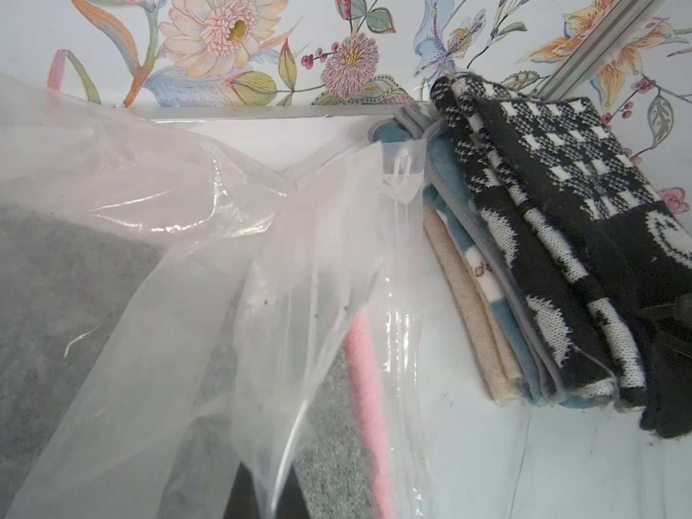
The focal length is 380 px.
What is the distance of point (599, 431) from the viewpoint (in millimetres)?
400

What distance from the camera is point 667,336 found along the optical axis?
0.329 metres

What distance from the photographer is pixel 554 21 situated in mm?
674

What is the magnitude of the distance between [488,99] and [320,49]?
0.208m

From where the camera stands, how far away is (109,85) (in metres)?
0.359

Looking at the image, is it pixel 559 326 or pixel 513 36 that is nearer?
pixel 559 326

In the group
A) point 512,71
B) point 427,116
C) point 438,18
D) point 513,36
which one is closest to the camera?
point 427,116

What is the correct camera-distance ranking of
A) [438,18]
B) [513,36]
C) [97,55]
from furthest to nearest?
[513,36] > [438,18] > [97,55]

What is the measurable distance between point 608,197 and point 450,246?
135 millimetres

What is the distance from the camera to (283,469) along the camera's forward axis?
8.4 centimetres

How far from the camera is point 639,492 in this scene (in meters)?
0.382

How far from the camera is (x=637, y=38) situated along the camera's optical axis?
2.368ft

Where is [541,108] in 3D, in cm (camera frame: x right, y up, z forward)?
(19.2, 14.5, 43.9)

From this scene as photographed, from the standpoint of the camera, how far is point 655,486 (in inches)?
15.55

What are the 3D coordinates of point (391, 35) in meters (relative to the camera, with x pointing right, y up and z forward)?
(0.054, 0.278, 0.524)

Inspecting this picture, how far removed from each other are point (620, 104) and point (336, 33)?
0.547 m

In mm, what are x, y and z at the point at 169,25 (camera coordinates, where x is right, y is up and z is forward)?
(-176, 219, 353)

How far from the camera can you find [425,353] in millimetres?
359

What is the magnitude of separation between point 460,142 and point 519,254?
0.389 feet

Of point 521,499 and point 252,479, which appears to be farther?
point 521,499

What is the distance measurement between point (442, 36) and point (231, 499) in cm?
62.5

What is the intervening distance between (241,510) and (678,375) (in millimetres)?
357

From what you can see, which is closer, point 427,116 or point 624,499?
point 624,499
